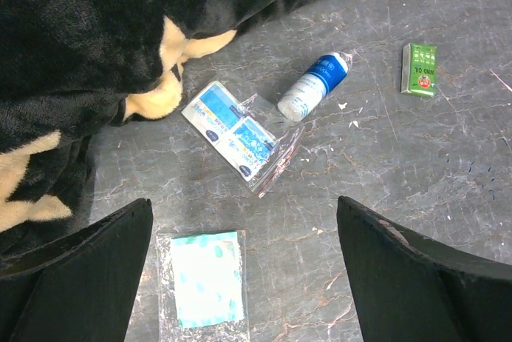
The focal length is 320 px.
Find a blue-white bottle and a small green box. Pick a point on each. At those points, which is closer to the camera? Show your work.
Blue-white bottle: at (314, 86), depth ≈ 31.1 cm
Small green box: at (418, 69), depth ≈ 36.1 cm
Depths: 31.1 < 36.1
Closer to the camera: blue-white bottle
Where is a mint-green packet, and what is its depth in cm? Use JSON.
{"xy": [206, 279], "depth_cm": 31.8}
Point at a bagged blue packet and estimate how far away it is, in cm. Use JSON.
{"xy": [239, 138], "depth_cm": 33.0}
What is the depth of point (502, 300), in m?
0.053
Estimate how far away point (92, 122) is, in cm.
23.1
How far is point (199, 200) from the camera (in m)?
0.329
